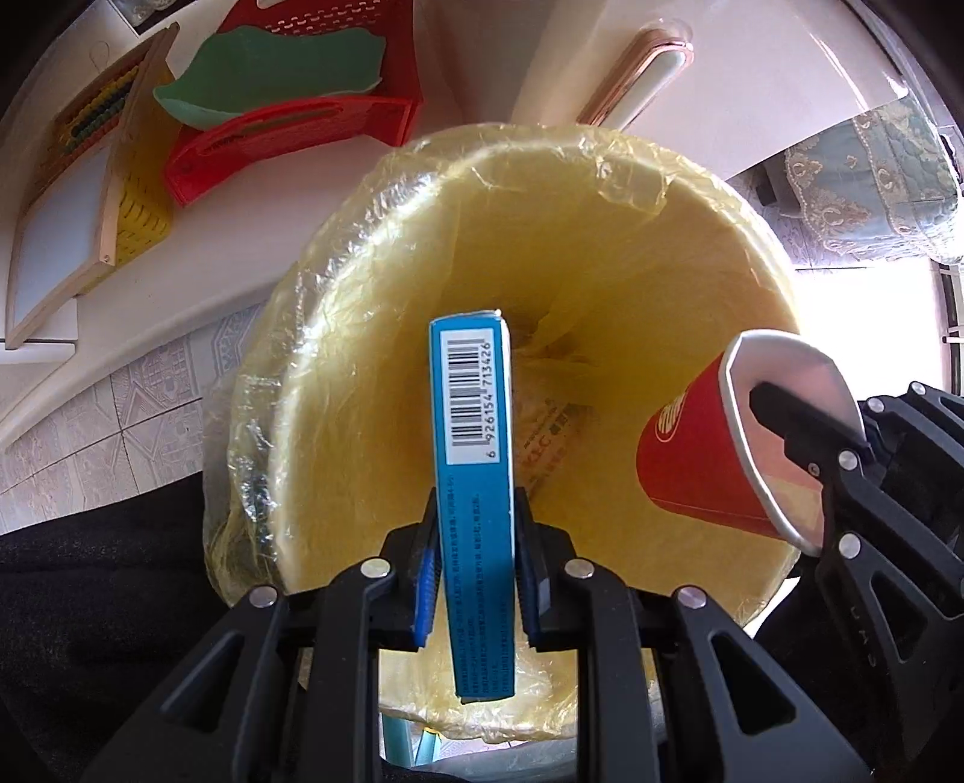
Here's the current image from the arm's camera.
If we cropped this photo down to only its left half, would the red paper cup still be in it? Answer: No.
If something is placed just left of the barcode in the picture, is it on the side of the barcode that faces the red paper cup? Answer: No.
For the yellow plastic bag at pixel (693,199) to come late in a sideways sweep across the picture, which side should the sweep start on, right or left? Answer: Left.
